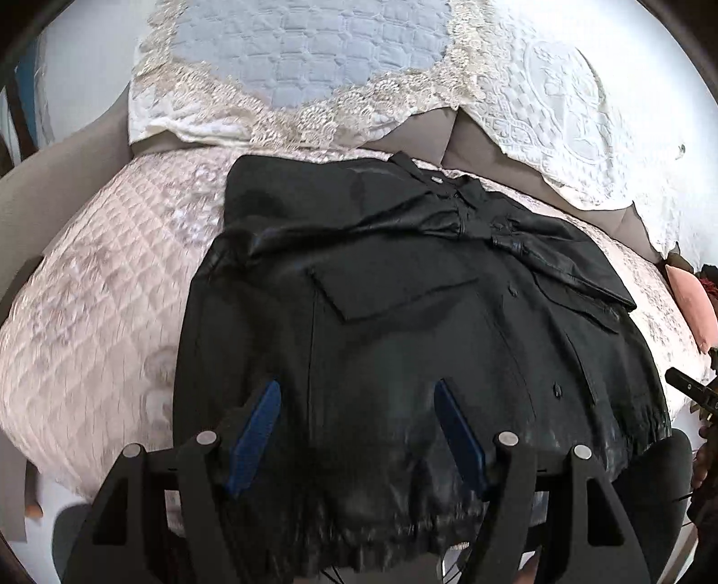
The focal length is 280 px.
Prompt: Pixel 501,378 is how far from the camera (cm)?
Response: 18.2 cm

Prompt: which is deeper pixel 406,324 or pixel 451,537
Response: pixel 406,324

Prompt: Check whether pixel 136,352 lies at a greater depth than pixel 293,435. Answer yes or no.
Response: yes

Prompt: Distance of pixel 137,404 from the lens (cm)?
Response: 12.7 cm

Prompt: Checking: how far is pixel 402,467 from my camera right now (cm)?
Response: 13.0 cm

